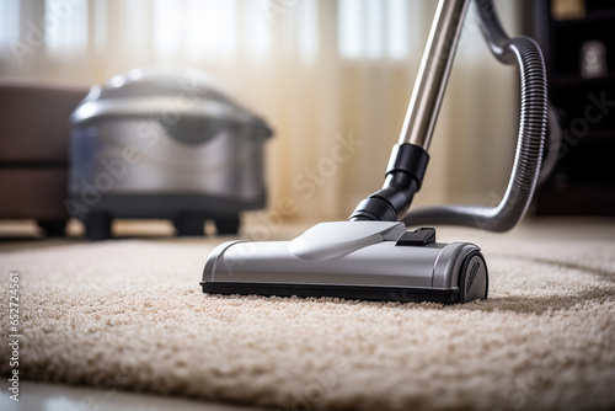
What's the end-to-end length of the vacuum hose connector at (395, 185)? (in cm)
Approximately 9.5 centimeters.

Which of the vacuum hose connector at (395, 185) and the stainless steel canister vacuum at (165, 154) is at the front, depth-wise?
The vacuum hose connector.

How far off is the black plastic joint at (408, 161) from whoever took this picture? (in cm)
Approximately 109.2 centimeters.

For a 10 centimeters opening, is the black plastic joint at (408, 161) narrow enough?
Yes.

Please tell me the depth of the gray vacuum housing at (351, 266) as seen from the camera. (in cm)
Approximately 91.8 centimeters.

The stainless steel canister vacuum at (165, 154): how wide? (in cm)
Approximately 35.6 centimeters.

